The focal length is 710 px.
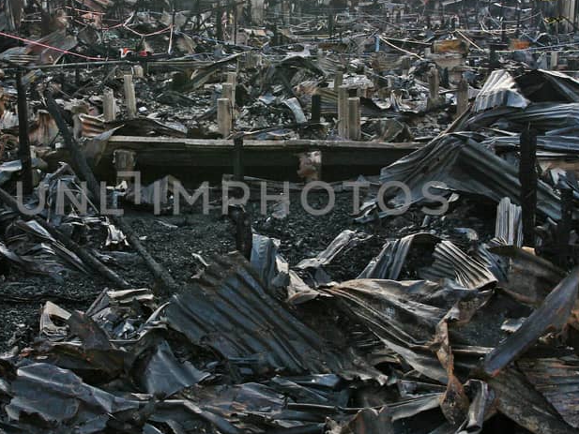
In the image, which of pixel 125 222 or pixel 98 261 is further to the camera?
pixel 125 222

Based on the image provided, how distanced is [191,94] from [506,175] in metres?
11.3

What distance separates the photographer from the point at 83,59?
2079 centimetres

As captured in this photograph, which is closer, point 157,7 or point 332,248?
point 332,248

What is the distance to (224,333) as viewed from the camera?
14.1 feet

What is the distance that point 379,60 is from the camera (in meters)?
21.4

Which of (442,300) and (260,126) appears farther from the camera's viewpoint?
(260,126)

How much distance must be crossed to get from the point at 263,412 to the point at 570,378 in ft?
4.74

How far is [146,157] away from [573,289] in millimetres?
6339

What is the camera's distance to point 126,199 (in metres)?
8.41

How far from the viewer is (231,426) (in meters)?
3.56

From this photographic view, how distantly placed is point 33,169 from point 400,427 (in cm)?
661

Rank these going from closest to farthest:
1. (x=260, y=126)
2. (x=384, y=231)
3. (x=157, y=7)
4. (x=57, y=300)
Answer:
(x=57, y=300) → (x=384, y=231) → (x=260, y=126) → (x=157, y=7)

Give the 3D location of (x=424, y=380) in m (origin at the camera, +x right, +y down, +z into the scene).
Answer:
(0.65, 0.80, 3.59)

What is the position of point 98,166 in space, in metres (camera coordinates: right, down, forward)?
(-2.42, -0.64, 8.65)

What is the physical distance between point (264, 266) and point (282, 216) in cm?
345

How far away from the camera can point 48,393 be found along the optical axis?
3.79 m

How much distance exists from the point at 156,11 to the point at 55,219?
3167 cm

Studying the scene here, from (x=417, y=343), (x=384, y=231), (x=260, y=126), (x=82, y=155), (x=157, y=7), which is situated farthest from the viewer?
(x=157, y=7)

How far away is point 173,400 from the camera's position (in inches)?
148

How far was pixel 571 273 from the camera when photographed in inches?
131

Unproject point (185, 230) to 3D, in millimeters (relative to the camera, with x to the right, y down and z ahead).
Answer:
(-1168, 138, 7698)

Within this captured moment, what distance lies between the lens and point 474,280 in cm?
482
